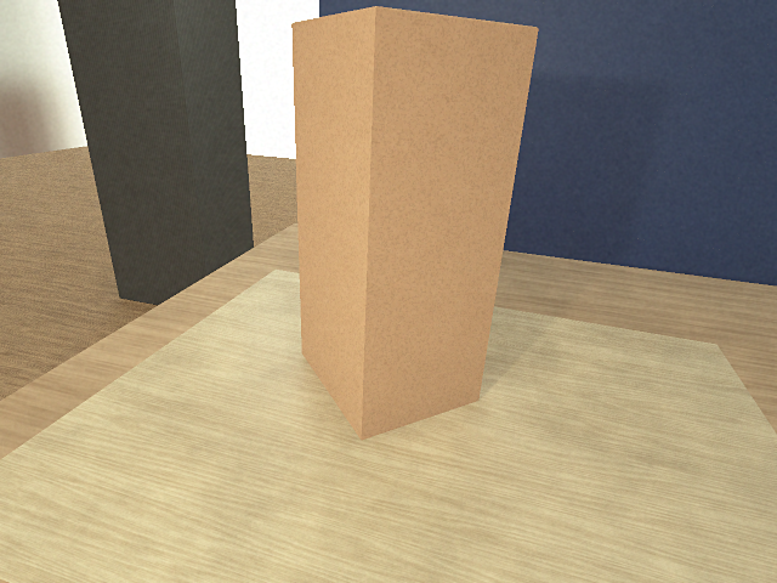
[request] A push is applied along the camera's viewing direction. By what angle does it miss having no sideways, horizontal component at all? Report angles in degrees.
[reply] 65 degrees
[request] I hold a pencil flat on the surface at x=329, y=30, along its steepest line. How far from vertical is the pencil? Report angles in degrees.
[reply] 0 degrees
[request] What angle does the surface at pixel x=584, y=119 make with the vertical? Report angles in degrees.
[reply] 0 degrees
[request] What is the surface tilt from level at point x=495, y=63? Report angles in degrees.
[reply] 90 degrees
